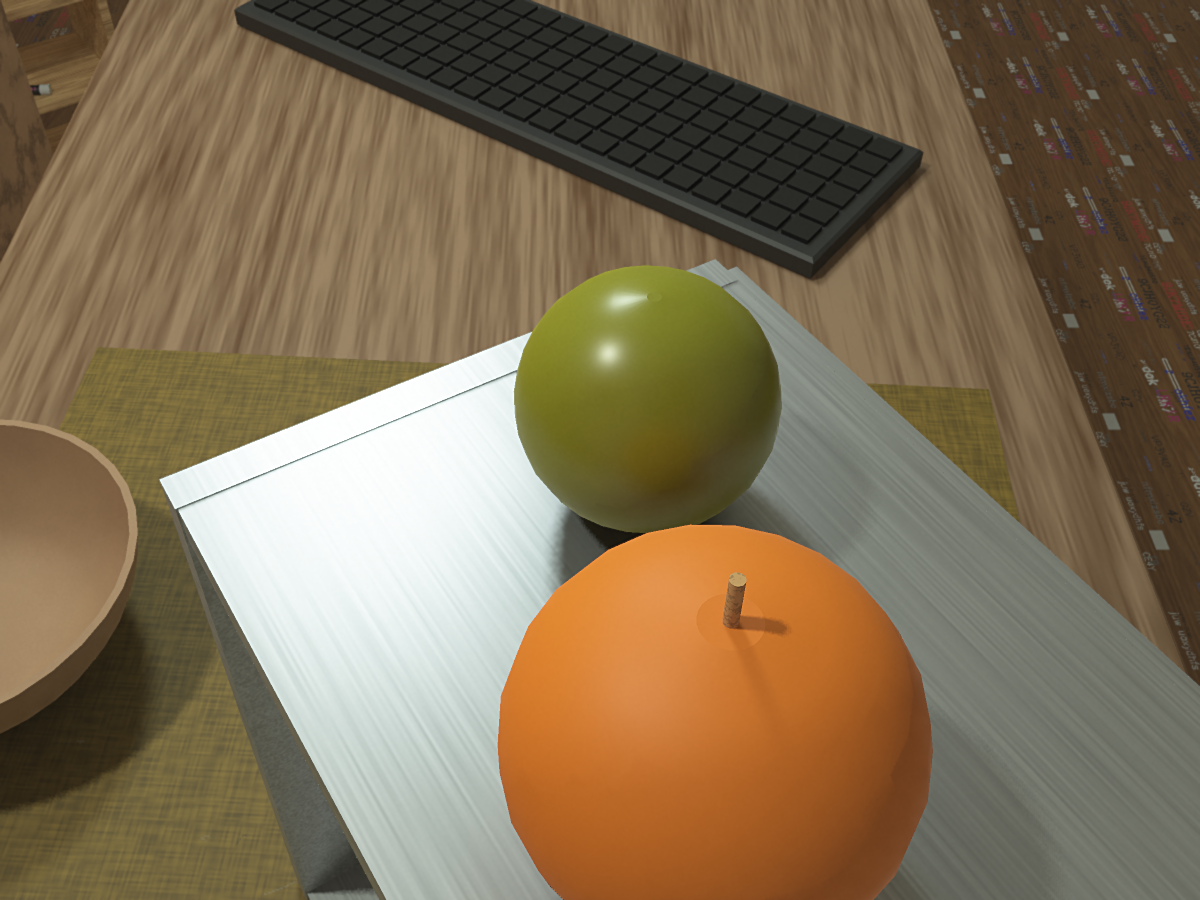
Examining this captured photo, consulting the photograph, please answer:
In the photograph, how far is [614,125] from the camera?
2.438ft

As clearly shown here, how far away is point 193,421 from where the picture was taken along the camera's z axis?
594 mm

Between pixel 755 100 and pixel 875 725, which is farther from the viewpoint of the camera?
pixel 755 100

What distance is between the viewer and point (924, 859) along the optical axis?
0.762 feet

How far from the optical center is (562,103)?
75.8 cm

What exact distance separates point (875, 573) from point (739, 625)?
0.322 ft

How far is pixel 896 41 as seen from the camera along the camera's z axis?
0.85m

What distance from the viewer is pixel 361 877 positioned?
43.4 centimetres

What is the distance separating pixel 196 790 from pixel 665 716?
1.105 feet

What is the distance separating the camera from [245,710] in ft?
1.14

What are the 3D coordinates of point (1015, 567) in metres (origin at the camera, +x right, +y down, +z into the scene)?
(0.091, 0.026, 0.279)

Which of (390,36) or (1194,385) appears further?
(1194,385)

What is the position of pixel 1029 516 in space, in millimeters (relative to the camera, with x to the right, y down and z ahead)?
(191, 30, 566)

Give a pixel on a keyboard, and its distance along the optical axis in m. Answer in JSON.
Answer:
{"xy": [614, 115], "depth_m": 0.754}

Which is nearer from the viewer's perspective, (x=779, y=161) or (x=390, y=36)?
(x=779, y=161)

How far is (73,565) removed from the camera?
52.2 centimetres

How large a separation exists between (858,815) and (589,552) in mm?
109

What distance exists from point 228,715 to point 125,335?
23.6 cm
